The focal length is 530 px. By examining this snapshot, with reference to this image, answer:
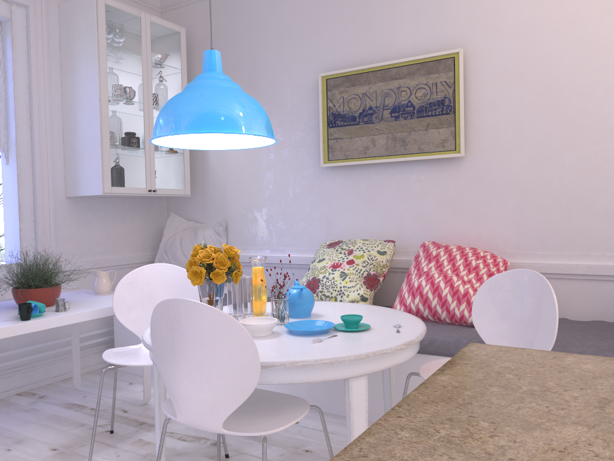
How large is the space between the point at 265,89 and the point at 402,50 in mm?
1075

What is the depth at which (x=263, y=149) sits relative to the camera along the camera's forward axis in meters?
3.95

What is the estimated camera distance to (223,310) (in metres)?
2.54

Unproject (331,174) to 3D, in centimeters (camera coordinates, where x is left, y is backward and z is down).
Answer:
(-17, -366, -39)

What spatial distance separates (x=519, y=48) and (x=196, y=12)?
2520mm

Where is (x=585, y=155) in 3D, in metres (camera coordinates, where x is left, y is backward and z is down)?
(-1.49, -2.85, -0.40)

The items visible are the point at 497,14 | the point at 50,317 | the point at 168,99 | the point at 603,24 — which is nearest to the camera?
the point at 50,317

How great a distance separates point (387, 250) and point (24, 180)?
94.0 inches

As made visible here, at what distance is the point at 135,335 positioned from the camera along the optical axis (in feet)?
12.0

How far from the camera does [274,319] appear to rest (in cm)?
205

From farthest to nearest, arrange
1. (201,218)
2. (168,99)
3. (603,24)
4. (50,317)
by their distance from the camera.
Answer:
(201,218) > (168,99) > (603,24) > (50,317)

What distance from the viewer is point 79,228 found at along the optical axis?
149 inches

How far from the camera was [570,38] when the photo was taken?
2.86 m

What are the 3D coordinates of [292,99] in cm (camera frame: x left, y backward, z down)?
(10, -380, -93)

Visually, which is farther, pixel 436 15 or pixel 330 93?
pixel 330 93

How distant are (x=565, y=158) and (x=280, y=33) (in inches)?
83.2

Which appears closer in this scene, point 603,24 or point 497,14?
point 603,24

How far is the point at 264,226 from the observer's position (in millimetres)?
3975

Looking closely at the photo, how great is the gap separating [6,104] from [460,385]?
3.64 meters

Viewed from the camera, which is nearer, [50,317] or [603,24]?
[50,317]

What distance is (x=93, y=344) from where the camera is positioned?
388cm

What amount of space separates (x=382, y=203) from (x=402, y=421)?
2912 mm

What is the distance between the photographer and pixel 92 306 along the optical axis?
2.80 metres
